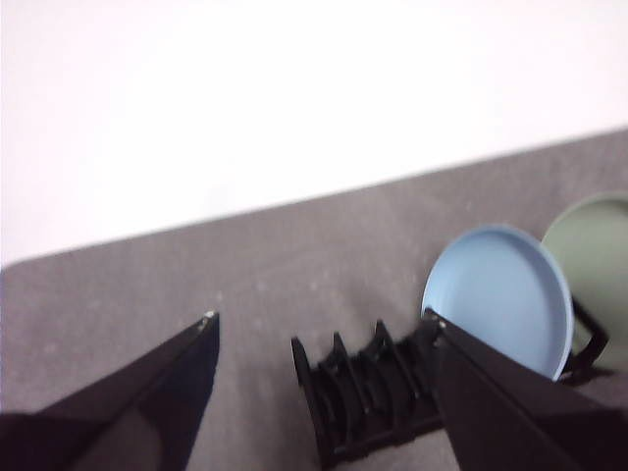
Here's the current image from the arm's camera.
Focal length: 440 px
Relative to the camera, the plate rack @ 363,397 sits at a depth of 18.0 inches.
The camera is separated from pixel 325,320 by 24.7 inches.
Depth comparison of the blue plate @ 498,294 and pixel 159,158: the farther is pixel 159,158.
The green plate @ 594,260 lies at roughly 21.4 inches from the camera.
Looking through the camera, pixel 266,360 is about 23.0 inches away.
Pixel 487,423 lies at roughly 3.7 inches from the camera.
